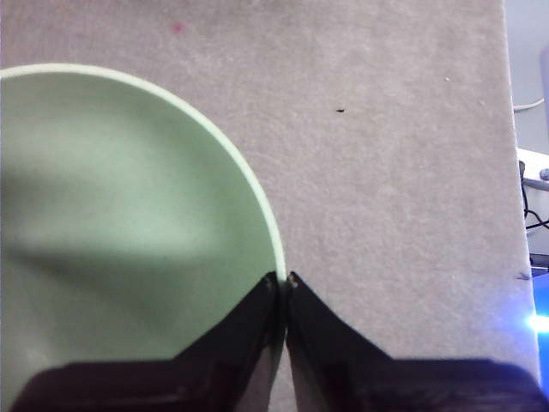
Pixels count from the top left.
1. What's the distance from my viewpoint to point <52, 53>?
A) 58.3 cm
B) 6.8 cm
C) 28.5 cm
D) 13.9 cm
C)
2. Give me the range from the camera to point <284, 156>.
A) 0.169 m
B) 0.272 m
B)
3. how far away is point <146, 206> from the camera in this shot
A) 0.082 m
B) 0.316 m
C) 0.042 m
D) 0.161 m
D)
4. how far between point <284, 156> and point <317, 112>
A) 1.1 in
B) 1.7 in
B)
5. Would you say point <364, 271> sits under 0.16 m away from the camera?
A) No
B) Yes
A)
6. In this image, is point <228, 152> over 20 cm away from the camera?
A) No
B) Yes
A)
